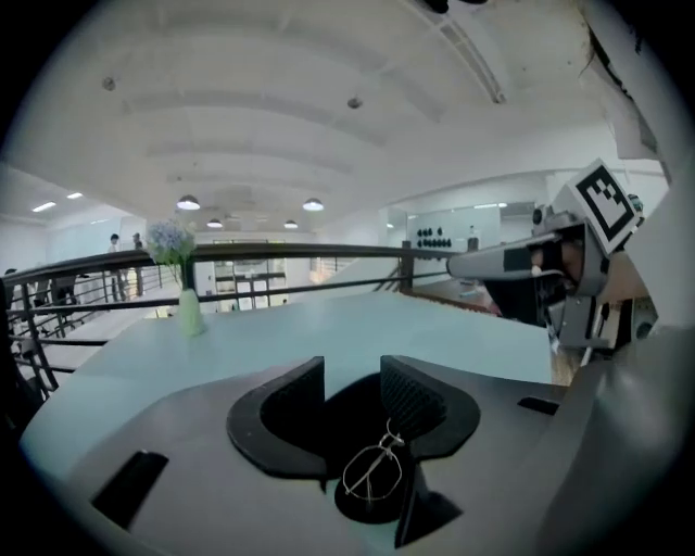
**hey which is further back, the spot at (313, 324) or the spot at (293, 150)**
The spot at (293, 150).

**How much depth separates the spot at (382, 292) from the spot at (224, 203), in m? No need to be exact.**
Approximately 3.4 m.

**Along the viewing direction, how far away is the spot at (319, 153), in m? No need to be exact.**
Approximately 3.2 m.

**Find the depth of the spot at (384, 128). Measure in m. No need to be exact.**
Approximately 2.5 m.

**The spot at (319, 153) is how far from the spot at (224, 203), in m? No need to be exact.**
Approximately 3.6 m.

**Find the distance between the spot at (265, 146) and the camera. Measure in m. No need to be exact.**
Approximately 2.7 m.

**Measure how far the spot at (313, 324) and the spot at (293, 150) are from each other. Measure in m. No need to be exact.**
Approximately 4.1 m.

